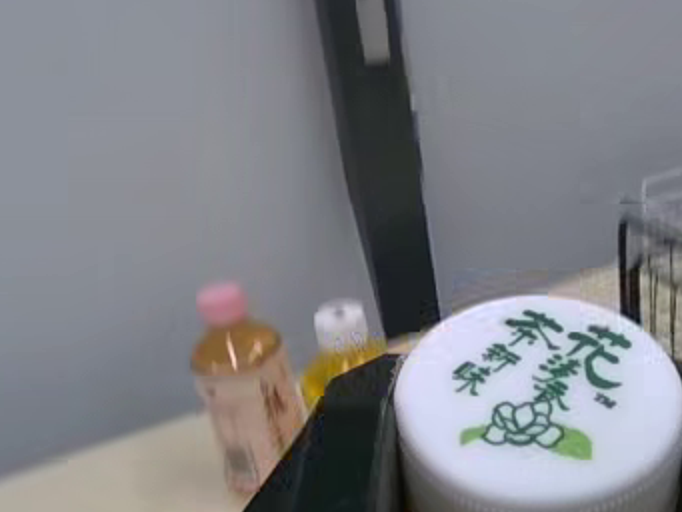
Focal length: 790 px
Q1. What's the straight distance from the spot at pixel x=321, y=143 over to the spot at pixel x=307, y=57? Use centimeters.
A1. 8.0 cm

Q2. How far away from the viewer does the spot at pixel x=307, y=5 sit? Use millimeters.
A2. 722 mm

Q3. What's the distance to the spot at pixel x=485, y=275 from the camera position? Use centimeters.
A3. 88.7 cm

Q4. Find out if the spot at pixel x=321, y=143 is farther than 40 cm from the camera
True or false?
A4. true

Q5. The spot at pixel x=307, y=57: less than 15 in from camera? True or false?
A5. false

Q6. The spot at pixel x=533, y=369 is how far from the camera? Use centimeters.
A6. 8.1 cm

